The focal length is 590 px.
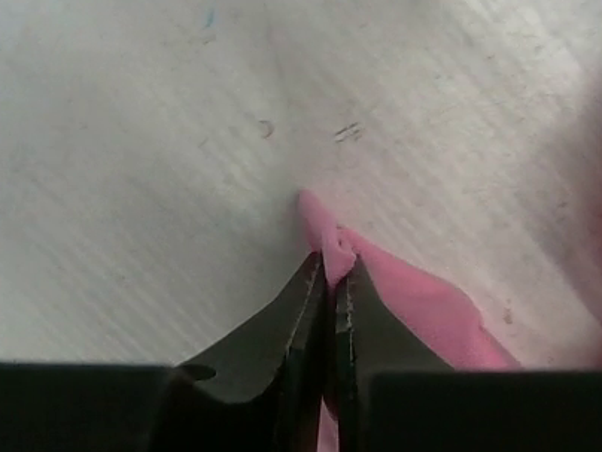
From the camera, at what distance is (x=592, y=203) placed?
0.465ft

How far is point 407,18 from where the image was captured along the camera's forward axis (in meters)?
0.132

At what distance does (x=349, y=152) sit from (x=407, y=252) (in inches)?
1.21

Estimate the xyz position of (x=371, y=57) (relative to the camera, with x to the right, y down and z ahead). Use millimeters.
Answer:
(17, -40, 136)

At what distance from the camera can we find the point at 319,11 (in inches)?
5.25

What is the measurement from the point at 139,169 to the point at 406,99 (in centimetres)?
6.9

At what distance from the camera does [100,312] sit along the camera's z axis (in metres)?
0.168

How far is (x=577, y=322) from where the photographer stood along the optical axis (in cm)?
15.3

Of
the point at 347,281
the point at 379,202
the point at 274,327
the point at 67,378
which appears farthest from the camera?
the point at 379,202

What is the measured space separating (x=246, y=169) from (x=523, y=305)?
0.082m

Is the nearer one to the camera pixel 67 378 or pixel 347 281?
pixel 67 378

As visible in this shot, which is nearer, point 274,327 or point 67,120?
point 274,327

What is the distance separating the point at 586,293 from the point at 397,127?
0.068 metres

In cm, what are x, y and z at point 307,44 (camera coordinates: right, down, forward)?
(0.2, -4.3, 13.6)

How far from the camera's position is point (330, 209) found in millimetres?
150

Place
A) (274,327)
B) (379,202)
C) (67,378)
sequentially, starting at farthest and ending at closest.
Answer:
(379,202)
(274,327)
(67,378)

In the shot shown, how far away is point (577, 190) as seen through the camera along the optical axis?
0.141 meters

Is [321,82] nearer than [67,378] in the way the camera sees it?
No

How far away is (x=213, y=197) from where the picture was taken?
152 mm

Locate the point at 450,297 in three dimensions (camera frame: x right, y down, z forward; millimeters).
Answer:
(40, 19, 152)

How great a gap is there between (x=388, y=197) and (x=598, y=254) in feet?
0.189

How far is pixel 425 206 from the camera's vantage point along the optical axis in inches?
5.78
